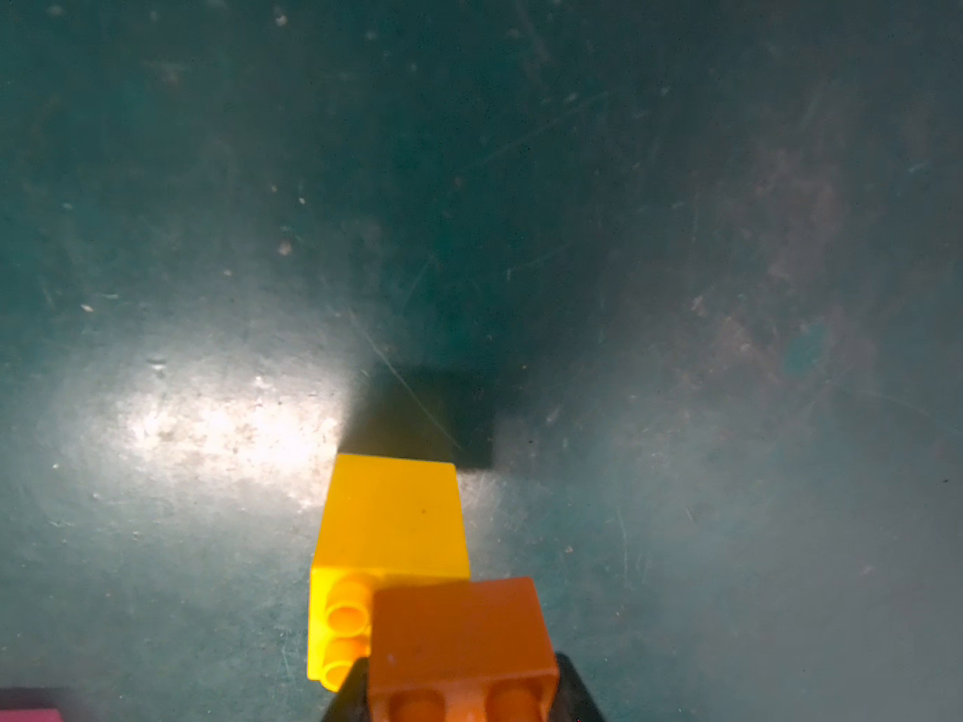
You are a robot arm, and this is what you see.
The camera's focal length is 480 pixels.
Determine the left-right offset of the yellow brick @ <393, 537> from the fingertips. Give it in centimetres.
Best guess: 1 cm to the left.
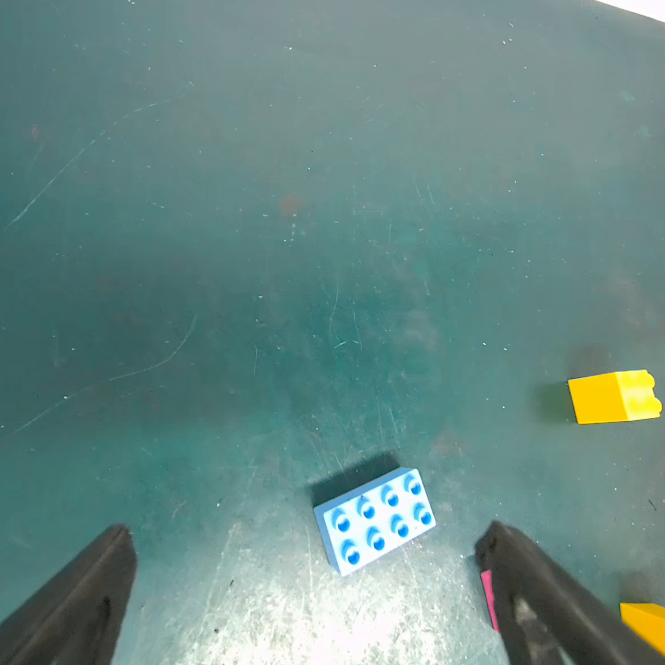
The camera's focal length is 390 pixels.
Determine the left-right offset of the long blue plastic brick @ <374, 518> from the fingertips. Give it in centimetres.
Best guess: 3 cm to the right.
